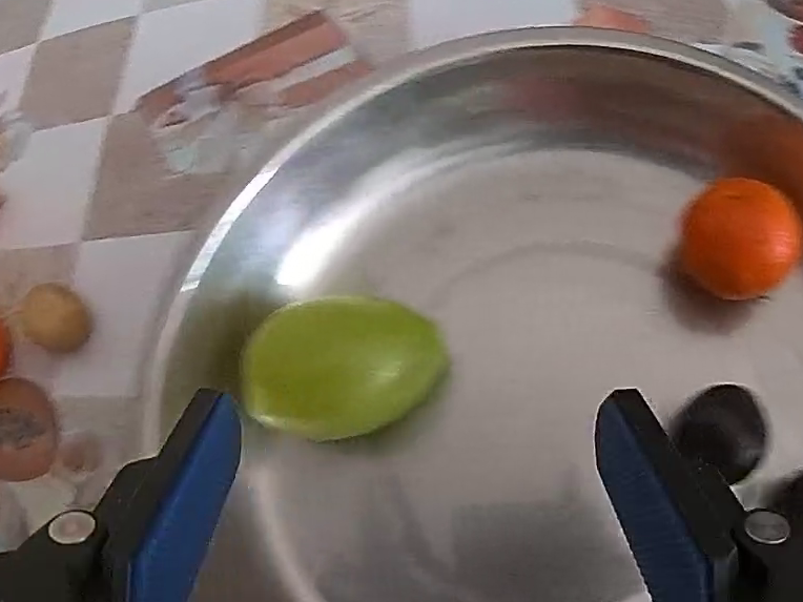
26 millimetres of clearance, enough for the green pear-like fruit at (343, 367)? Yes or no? No
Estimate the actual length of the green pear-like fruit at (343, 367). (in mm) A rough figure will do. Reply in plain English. Taking its longest dimension, the green pear-like fruit at (343, 367) measures about 54 millimetres.
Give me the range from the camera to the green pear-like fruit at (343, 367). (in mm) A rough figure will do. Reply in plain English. Along the camera's viewing axis, the green pear-like fruit at (343, 367) is 157 millimetres out.
